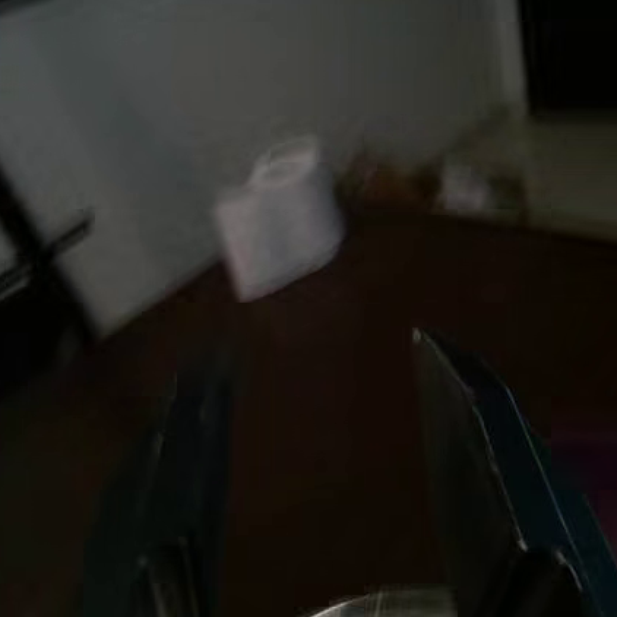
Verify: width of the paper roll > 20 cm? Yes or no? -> no
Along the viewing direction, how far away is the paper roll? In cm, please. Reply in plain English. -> From where the picture was taken, the paper roll is about 54.3 cm away.
